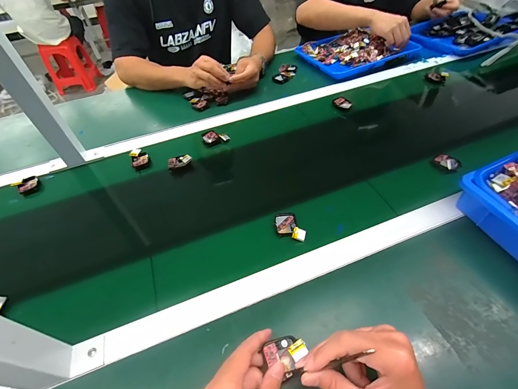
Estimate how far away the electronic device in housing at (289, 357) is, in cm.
30.4
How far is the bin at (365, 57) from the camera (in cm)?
88.0
